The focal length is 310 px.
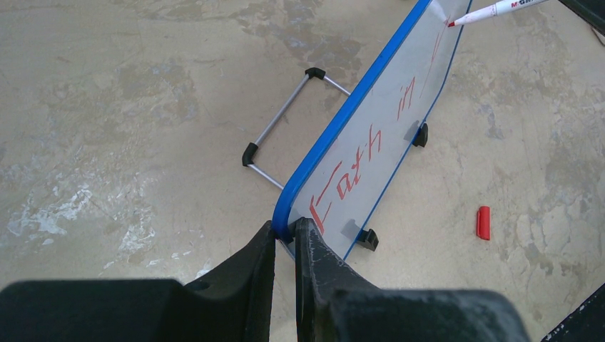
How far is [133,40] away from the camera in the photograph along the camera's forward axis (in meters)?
0.333

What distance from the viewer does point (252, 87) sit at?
0.354 m

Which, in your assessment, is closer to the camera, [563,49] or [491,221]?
[491,221]

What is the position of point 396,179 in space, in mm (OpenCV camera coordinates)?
(107, 7, 370)

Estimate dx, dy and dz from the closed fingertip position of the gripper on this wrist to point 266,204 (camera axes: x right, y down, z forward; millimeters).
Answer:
(-35, 9, 175)

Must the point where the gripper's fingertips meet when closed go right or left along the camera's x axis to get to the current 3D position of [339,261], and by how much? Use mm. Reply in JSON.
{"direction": "right", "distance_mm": 18}

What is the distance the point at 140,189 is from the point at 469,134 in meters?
0.409

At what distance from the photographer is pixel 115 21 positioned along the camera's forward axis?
1.094ft

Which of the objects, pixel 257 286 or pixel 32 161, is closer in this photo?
pixel 257 286

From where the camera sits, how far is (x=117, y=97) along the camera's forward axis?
1.028 ft

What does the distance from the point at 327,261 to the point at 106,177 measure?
0.930 feet

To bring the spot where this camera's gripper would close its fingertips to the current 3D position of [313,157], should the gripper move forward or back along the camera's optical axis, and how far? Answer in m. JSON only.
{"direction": "back", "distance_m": 0.020}

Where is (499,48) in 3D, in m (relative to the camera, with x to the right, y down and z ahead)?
(0.302, -0.196, 0.475)

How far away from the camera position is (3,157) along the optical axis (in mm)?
275

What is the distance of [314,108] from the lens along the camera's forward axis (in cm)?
36.8

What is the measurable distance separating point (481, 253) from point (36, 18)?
0.558 meters

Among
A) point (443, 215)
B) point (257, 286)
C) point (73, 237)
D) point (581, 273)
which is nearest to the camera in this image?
point (257, 286)

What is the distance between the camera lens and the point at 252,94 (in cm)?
35.2

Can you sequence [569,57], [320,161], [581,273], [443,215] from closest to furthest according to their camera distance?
[320,161], [443,215], [581,273], [569,57]

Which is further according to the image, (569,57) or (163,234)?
(569,57)

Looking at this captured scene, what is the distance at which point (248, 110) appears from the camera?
0.345 meters

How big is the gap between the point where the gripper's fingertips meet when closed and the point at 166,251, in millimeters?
195

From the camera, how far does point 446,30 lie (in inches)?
9.41

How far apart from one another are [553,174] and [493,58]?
7.62 inches

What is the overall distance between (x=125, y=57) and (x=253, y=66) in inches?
5.37

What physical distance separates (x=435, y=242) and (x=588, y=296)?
231mm

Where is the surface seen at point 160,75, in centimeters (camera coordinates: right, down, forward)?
(-16.0, -10.7, 33.1)
